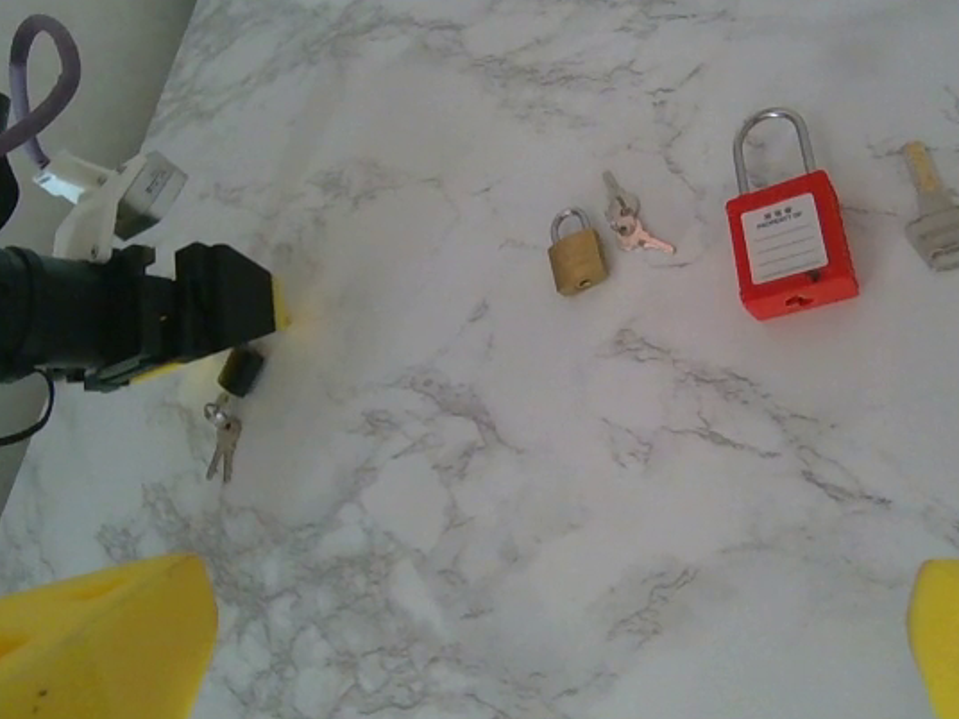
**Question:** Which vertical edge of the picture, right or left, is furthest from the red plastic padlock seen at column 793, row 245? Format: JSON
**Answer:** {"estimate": "left"}

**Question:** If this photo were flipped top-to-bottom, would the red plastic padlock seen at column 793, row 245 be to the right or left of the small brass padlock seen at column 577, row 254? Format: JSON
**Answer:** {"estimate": "right"}

